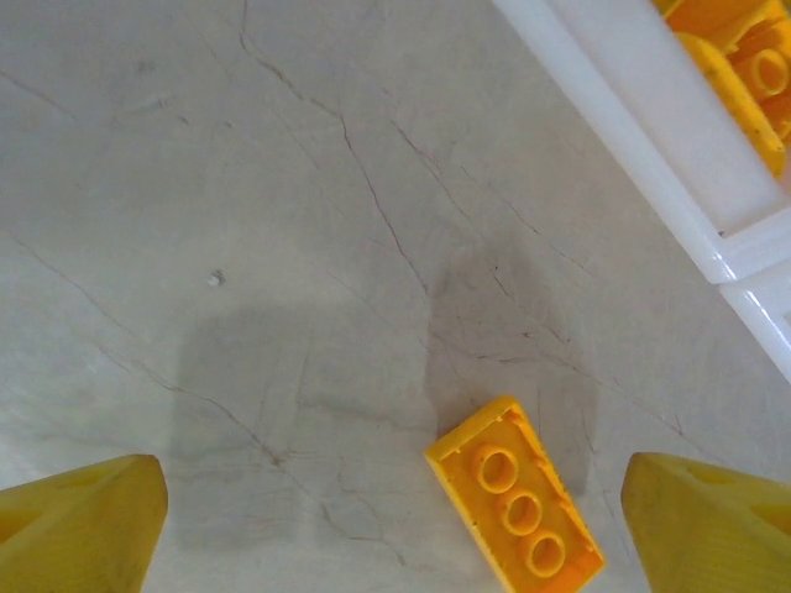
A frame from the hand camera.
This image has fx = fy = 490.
Within 0.81 inches, is the end effector aimed at the yellow plastic brick at pixel (492, 466)?
No.

If the gripper moves 0.8 inches in the direction it points, is it still short of the yellow plastic brick at pixel (492, 466), or not?
Yes.

